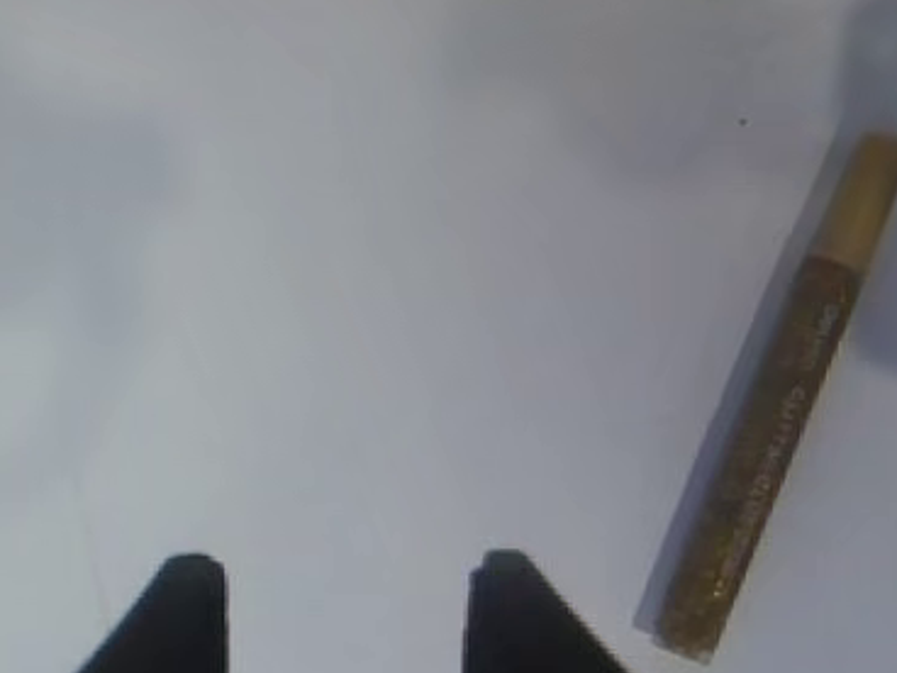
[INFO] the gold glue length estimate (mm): 129
